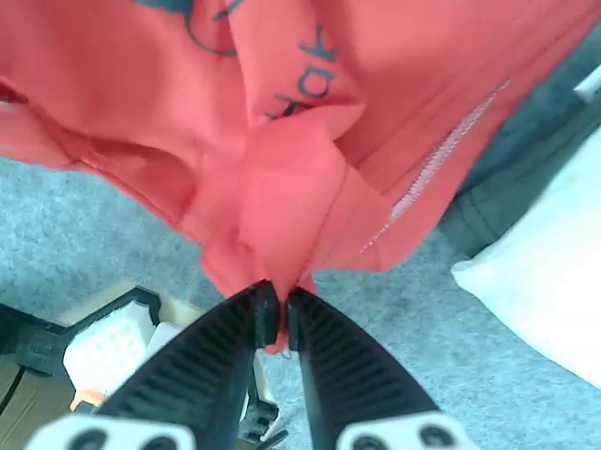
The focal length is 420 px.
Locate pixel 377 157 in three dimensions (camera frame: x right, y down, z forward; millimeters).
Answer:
(27, -27, 168)

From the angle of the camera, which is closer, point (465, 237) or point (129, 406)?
point (129, 406)

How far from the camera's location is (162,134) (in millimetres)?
171

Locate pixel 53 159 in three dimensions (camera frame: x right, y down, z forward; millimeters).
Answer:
(-109, -28, 182)

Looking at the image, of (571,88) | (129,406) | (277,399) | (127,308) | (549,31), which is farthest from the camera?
(277,399)

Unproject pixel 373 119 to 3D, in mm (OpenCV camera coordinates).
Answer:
(25, -41, 163)

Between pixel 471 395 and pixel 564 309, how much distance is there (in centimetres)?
11.2

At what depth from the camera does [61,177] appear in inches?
8.11

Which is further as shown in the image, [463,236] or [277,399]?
[277,399]

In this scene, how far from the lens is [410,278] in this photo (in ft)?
0.723

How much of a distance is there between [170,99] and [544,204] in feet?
0.489

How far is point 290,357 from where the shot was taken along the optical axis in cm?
25.0

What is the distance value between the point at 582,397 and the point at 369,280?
0.499ft

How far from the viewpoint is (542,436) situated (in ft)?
0.880

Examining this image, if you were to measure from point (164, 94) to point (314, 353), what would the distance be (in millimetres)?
118

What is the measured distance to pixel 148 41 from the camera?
0.157 meters

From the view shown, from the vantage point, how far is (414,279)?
0.723ft

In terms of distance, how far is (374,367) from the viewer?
0.095m

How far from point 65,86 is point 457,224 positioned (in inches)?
6.66

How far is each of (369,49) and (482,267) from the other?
0.098 m

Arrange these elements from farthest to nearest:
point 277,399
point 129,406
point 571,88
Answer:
point 277,399 > point 571,88 > point 129,406

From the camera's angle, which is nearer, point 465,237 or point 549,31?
point 549,31

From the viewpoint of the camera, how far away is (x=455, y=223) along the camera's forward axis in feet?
0.597
